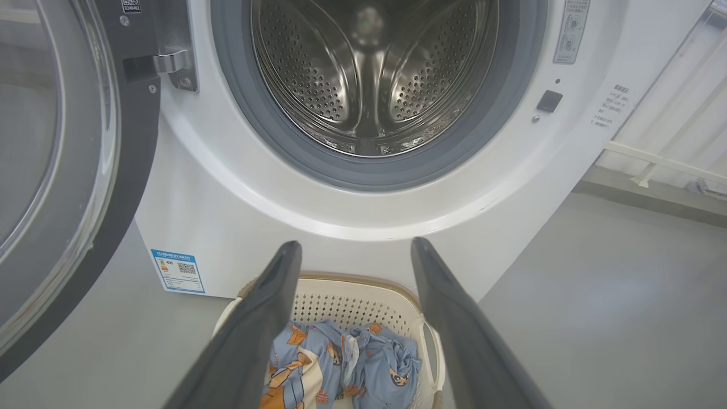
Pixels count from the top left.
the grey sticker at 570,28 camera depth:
26.5cm
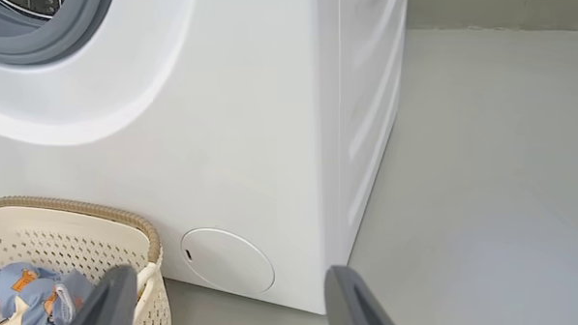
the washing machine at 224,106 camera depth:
35.5cm
